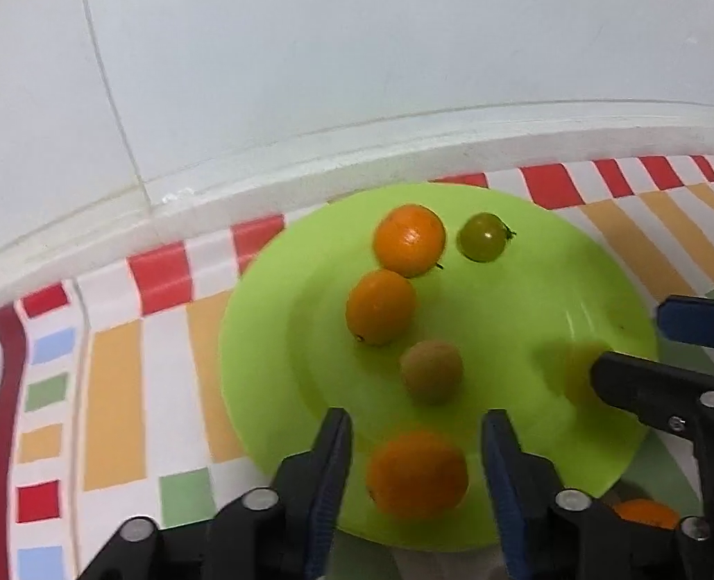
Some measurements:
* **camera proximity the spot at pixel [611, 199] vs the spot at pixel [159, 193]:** the spot at pixel [159, 193]
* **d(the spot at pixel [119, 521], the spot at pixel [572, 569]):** 196 millimeters
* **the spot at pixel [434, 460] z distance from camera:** 106 millimeters
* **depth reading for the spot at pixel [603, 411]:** 161 millimeters
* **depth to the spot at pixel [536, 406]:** 177 millimeters
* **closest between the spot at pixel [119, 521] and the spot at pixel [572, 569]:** the spot at pixel [572, 569]
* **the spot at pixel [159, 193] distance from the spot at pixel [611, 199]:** 329 millimeters
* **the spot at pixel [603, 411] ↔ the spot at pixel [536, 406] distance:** 32 millimeters
